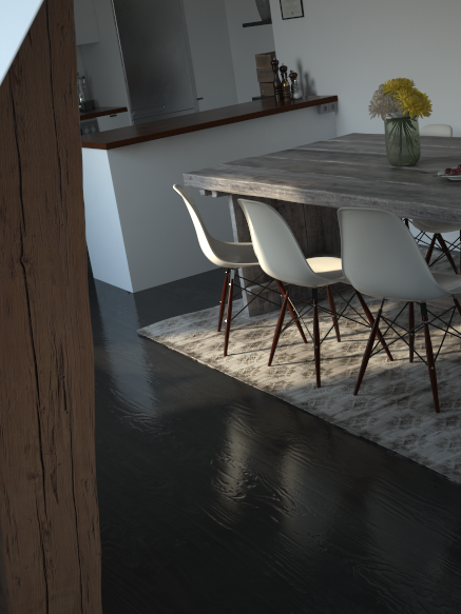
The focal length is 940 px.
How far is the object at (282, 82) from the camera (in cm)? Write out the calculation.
Opposite edges: (276, 57), (282, 101)
True size ~ 29.7 cm
Size in the image = sqrt((282 - 276)**2 + (101 - 57)**2) = 44 px
Distance = focal length * true size / size in the image = 940 * 29.7 / 44 = 634.5 cm
